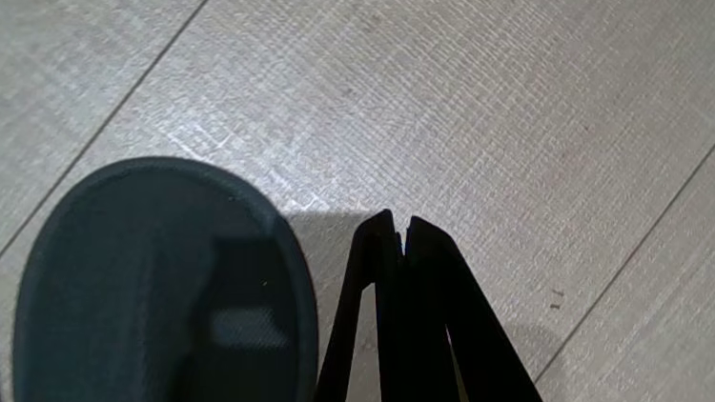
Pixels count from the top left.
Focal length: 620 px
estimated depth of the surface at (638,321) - 0.234 m
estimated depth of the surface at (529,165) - 0.237 m
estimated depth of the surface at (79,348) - 0.206 m
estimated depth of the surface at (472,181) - 0.235 m
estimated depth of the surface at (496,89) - 0.238 m
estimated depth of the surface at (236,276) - 0.214 m
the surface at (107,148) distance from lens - 0.229 m
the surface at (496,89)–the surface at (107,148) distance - 0.147 m
